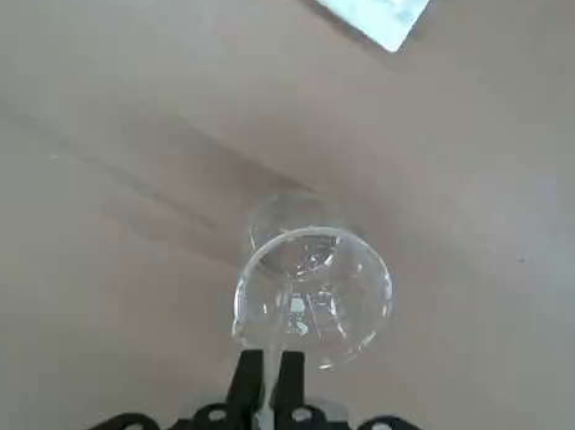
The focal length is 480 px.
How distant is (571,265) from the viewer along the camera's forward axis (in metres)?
0.355

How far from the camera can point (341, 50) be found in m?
0.296

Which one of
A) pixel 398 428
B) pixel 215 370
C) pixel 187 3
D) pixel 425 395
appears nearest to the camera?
pixel 398 428

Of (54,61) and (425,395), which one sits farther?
(425,395)

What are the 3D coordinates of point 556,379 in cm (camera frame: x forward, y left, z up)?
(38.4, -22.0, -13.5)

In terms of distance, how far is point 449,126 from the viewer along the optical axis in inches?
12.43

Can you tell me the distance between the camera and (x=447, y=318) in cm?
35.7

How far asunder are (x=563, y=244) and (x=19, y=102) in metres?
0.377

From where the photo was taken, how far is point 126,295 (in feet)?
1.071

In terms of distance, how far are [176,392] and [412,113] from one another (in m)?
0.257

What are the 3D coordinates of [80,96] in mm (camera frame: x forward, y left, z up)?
(289, 123, 70)

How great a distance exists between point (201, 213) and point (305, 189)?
70 mm

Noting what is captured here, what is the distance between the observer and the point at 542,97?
316mm

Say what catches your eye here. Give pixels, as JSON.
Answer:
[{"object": "larger glass beaker", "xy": [329, 287]}]

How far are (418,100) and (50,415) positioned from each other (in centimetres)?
33.8

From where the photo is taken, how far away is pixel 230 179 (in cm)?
31.2

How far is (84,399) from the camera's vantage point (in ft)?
1.135

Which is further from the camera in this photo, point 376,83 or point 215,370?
point 215,370
